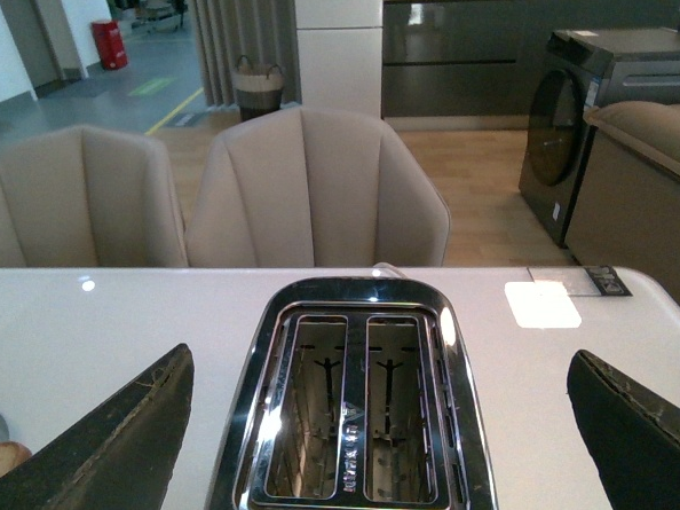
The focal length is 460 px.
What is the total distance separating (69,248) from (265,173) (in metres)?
0.418

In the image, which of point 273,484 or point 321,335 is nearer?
point 273,484

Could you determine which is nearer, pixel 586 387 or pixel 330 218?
pixel 586 387

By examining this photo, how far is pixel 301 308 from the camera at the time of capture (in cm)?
35.0

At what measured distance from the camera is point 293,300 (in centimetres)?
35.5

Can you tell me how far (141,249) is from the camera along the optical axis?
84.6 centimetres

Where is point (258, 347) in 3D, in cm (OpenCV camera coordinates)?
(-5.7, 6.5, 31.9)

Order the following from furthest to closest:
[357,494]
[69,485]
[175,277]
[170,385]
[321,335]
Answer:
[175,277]
[321,335]
[357,494]
[170,385]
[69,485]

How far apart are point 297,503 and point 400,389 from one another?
0.167 m

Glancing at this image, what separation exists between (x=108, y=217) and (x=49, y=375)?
0.391 meters

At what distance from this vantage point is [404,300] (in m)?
0.348

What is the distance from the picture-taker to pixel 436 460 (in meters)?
0.242

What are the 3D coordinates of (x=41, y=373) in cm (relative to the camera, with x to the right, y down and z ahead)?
(-36.9, 14.6, 55.8)

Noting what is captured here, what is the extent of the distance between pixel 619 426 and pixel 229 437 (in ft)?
0.720

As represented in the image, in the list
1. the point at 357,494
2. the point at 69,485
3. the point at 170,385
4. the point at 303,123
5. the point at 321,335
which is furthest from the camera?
the point at 303,123

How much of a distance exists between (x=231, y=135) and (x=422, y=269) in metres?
0.430

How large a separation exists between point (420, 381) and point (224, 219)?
0.616m

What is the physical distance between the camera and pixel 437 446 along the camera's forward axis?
24.9 centimetres

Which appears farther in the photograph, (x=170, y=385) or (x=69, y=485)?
(x=170, y=385)

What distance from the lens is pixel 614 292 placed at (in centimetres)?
66.0

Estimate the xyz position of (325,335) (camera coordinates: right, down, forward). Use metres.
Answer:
(-0.011, 0.061, 0.347)

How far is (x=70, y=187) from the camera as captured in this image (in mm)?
873

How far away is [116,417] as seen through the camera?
0.074 metres
